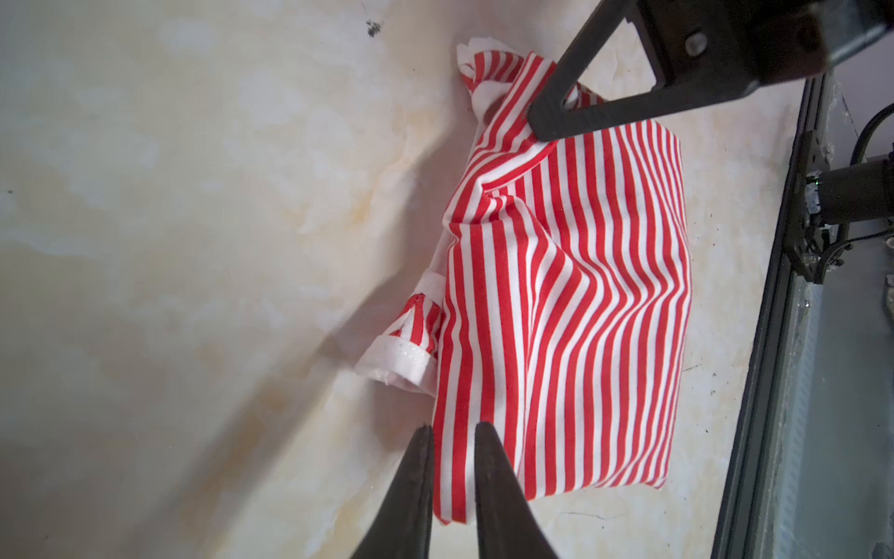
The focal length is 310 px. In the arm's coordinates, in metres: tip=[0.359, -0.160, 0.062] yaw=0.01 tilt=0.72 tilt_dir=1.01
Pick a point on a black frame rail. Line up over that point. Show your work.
Black frame rail: at (774, 299)
Spot straight below the gripper: (394, 402)
Error right in the image ≈ 0.434 m
Error up in the image ≈ 0.050 m
Image right, in the arm's axes = (cos(yaw), sin(yaw)) = (cos(0.01), sin(0.01)) = (1.000, 0.010)
Image up, in the arm's axes = (-sin(yaw), cos(yaw)) = (-0.010, 1.000)
Move = error right × image right + error up × image up = 0.434 × (1.000, 0.010) + 0.050 × (-0.010, 1.000) = (0.433, 0.054) m
Target = tip + move = (0.359, -0.160) + (0.433, 0.054) = (0.792, -0.106) m
Length of the move = √(0.433² + 0.054²) = 0.436 m
Lined up before the move (within 0.02 m)? 0.436 ≥ 0.02, so no
